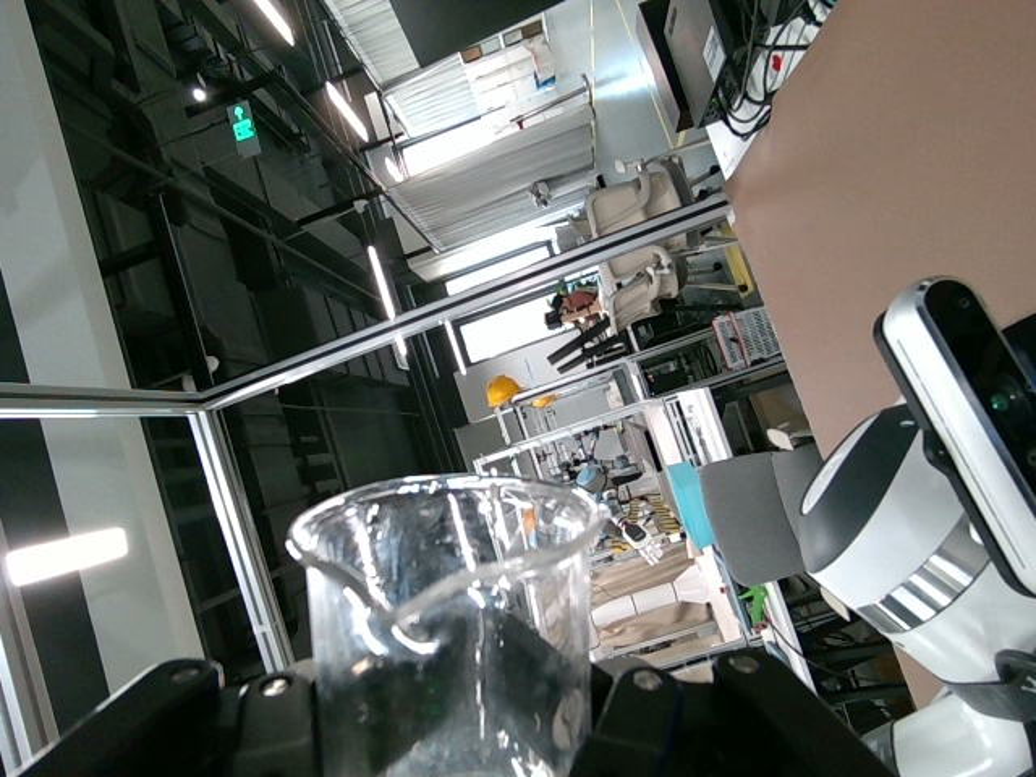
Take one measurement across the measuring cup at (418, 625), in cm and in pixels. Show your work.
Actual size ≈ 4.6 cm
Edges: (311, 625), (585, 625)
Size in pixels = 585 - 311 = 274 px
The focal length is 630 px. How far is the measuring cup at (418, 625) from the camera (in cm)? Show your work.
Depth = focal length * actual size / size in pixels = 630 * 4.6 / 274 = 10.6 cm
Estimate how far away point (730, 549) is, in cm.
212.3
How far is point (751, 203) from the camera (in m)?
1.10
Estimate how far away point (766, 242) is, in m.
1.09
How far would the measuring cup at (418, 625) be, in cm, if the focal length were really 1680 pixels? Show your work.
Depth = focal length * actual size / size in pixels = 1680 * 4.6 / 274 = 28.2 cm
